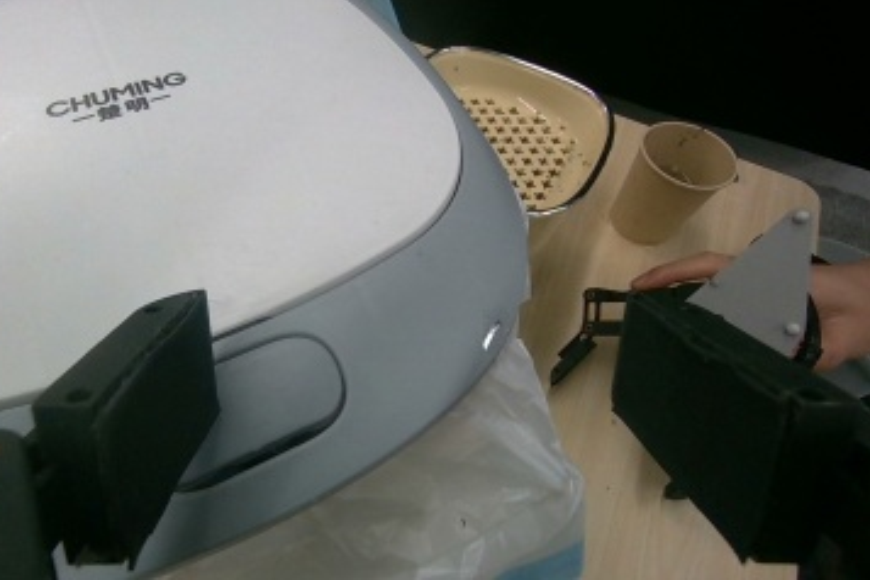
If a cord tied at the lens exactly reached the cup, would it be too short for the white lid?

no

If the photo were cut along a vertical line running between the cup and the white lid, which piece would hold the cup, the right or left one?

right

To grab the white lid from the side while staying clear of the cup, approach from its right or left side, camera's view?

left

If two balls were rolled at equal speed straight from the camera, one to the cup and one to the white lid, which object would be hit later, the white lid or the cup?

the cup

